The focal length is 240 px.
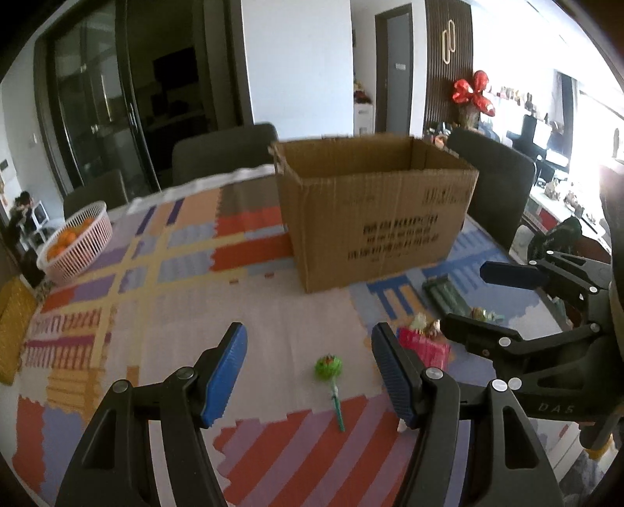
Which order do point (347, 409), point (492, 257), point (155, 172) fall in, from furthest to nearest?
point (155, 172) → point (492, 257) → point (347, 409)

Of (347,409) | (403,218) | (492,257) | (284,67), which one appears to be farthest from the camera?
(284,67)

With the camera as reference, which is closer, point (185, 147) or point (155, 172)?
point (185, 147)

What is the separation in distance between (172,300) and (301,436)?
0.809ft

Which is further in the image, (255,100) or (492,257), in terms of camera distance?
(255,100)

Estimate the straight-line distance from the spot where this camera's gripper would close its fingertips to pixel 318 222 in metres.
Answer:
0.118

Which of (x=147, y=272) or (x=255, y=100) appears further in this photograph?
(x=255, y=100)

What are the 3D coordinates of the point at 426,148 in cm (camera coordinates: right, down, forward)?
(18.0, -18.1, 30.6)

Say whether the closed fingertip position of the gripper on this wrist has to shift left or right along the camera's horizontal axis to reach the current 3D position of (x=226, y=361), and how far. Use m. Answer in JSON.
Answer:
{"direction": "left", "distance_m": 0.033}

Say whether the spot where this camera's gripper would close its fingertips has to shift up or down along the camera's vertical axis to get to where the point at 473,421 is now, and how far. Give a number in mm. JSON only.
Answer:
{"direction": "down", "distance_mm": 21}

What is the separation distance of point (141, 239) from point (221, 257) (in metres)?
0.234

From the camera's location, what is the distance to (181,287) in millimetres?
317

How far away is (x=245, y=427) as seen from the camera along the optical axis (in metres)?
0.184

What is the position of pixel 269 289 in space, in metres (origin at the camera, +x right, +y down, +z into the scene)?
(-0.052, 0.032, 0.306)

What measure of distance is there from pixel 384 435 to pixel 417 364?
0.151 meters

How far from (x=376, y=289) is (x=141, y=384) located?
1.038 ft

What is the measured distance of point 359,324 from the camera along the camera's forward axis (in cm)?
26.2

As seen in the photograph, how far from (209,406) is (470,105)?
116.10 inches

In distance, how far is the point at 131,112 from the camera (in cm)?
92.8

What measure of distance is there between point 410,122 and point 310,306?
279.7 cm

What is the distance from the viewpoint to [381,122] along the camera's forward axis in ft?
9.858

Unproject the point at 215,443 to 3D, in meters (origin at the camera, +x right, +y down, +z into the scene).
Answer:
(-0.089, 0.170, 0.169)

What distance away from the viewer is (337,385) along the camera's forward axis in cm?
21.3

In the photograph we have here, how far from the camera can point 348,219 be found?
0.745 ft

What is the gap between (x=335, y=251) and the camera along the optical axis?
0.254 metres

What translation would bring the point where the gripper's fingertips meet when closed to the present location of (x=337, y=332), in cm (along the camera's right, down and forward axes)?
(3.1, 3.9, 12.7)

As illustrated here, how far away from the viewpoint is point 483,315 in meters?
0.219
